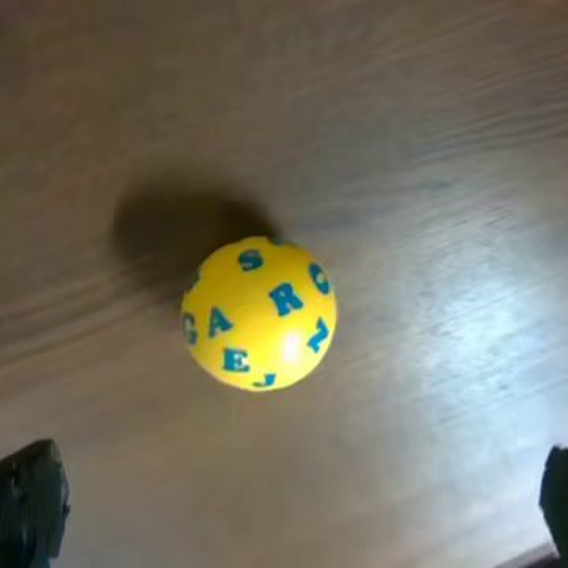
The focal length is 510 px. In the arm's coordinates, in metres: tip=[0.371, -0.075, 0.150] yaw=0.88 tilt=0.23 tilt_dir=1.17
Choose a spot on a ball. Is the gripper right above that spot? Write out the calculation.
Ball: at (257, 313)
Where the gripper would land: (250, 275)
Error right in the picture ≈ 0.001 m
Error up in the picture ≈ -0.012 m
Picture right, in the arm's axes = (cos(yaw), sin(yaw)) = (cos(0.88), sin(0.88)) = (0.637, 0.771)
Picture up, in the arm's axes = (-sin(yaw), cos(yaw)) = (-0.771, 0.637)
Move = error right · picture right + error up · picture up = 0.001 · (0.637, 0.771) + (-0.012) · (-0.771, 0.637) = (0.010, -0.007) m
Goal = tip + move = (0.371, -0.075) + (0.010, -0.007) = (0.381, -0.082) m
Length of the move = √(0.010² + (-0.007)²) = 0.012 m
Lined up (within 0.02 m)? 0.012 < 0.02, so yes
